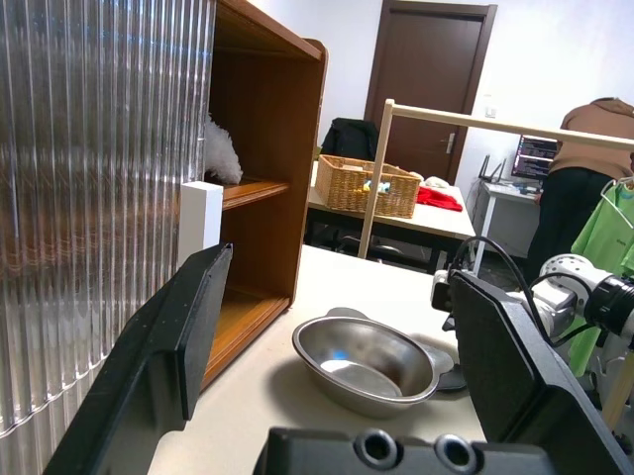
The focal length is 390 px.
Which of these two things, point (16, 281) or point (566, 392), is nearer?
point (566, 392)

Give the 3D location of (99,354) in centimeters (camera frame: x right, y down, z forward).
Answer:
(-11.2, 6.0, 20.0)

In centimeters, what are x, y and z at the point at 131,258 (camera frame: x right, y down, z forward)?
(-10.0, 1.1, 20.9)

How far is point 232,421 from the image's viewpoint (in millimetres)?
317

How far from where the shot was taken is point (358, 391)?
32.4 cm

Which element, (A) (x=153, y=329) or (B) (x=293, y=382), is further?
(B) (x=293, y=382)

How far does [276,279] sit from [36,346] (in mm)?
339

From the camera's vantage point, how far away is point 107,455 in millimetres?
58

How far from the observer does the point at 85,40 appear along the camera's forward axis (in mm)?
152

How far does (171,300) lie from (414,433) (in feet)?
1.077

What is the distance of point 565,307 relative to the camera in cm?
41.4

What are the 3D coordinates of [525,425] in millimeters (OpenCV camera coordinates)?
(41, 37, 75)

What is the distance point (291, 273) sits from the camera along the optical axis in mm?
488

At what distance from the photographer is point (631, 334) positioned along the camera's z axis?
1.271 ft

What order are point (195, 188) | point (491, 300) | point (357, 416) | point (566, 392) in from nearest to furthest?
point (566, 392), point (491, 300), point (195, 188), point (357, 416)

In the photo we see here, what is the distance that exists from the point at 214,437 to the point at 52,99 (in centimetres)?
25.7

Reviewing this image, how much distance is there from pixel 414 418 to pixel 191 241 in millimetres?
262

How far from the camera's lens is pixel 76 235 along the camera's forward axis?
17.1cm

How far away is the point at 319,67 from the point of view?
1.302 feet

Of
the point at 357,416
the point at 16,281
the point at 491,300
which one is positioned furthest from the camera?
the point at 357,416

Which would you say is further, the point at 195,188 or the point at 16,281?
the point at 195,188

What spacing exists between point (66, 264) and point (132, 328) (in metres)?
0.123
